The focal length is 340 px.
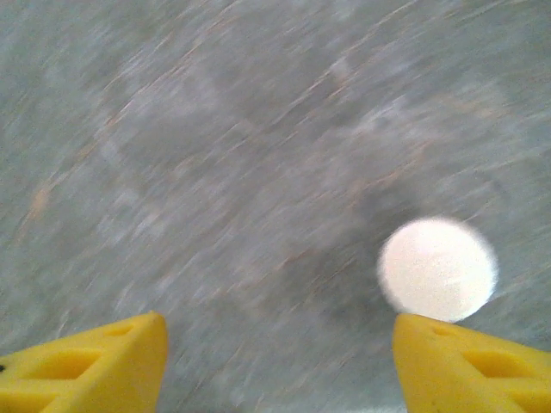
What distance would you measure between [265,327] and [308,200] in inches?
2.61

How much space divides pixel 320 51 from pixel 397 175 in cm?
6.9

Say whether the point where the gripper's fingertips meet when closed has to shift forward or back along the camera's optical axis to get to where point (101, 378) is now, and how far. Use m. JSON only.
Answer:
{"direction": "back", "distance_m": 0.032}

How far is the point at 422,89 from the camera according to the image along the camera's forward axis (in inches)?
5.76

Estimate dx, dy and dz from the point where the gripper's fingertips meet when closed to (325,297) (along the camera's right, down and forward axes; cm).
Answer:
(2.1, 0.9, 6.4)

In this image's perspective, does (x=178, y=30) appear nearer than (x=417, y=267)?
No

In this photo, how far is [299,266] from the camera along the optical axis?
0.529ft

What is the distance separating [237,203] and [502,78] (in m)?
0.129

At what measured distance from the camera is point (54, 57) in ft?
0.679

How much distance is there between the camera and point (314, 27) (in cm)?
16.0

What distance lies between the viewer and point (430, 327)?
80 millimetres

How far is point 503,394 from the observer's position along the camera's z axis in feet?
0.183

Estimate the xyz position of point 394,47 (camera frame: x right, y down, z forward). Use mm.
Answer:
(52, -70, 150)

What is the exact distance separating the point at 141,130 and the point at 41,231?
94 millimetres

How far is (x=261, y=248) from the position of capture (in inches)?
6.57

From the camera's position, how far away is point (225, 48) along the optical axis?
17.4cm

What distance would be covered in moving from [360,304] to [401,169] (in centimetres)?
6.3

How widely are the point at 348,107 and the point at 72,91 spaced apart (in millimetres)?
166

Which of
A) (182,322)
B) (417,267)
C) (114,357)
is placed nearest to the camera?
(114,357)

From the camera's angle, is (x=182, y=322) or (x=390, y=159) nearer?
(x=390, y=159)

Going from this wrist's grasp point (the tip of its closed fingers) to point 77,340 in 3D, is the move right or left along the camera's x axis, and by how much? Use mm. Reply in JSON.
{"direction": "left", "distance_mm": 45}

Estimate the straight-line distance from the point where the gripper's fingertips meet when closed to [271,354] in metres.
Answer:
0.082

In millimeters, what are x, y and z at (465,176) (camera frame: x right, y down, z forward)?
(79, -11, 141)

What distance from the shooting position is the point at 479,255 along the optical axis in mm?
126

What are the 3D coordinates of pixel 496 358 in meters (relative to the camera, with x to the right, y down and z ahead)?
(0.046, 0.033, 0.070)

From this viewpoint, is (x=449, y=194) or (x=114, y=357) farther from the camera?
(x=449, y=194)

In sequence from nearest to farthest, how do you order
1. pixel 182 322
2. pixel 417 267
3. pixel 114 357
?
pixel 114 357, pixel 417 267, pixel 182 322
